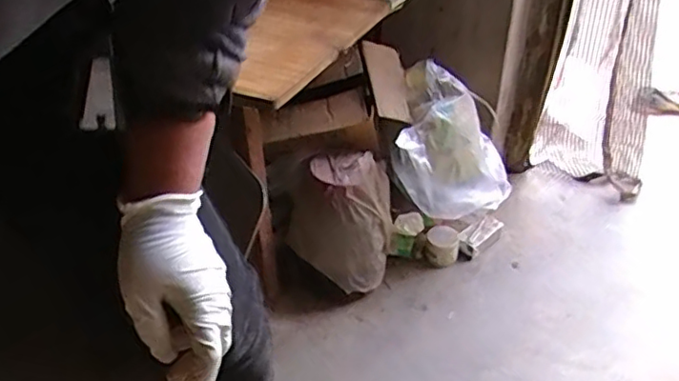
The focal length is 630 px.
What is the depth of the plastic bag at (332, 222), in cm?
120.4
